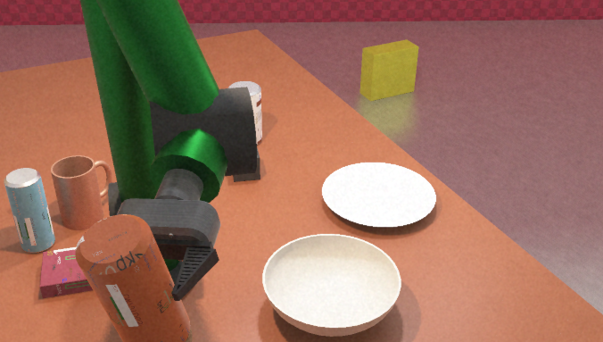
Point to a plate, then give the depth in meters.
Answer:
(378, 195), 1.227 meters

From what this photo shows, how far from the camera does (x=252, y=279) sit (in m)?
1.04

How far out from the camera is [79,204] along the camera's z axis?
1.11m

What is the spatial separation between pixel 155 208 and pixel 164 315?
10.4cm

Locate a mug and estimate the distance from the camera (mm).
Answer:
[79, 190], 1097 mm

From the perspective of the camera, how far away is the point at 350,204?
1.20 metres

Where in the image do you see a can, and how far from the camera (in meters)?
[29, 210], 1.038 meters

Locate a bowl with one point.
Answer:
(331, 284)

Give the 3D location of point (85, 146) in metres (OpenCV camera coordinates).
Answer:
(-0.440, -0.049, 1.367)

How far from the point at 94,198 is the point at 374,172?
0.51 meters

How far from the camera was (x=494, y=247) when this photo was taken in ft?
3.64

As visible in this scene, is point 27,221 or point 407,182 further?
point 407,182

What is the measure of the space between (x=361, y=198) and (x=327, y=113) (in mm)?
336

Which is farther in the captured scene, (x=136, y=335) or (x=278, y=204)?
(x=278, y=204)

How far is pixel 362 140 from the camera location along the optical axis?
1400 millimetres

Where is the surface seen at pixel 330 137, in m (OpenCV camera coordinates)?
(0.061, -0.069, 1.408)

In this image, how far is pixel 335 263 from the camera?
104.5 cm

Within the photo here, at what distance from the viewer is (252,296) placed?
3.309ft

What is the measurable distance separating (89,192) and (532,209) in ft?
6.94

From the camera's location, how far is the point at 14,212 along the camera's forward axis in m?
1.04

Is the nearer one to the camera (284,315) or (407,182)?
(284,315)
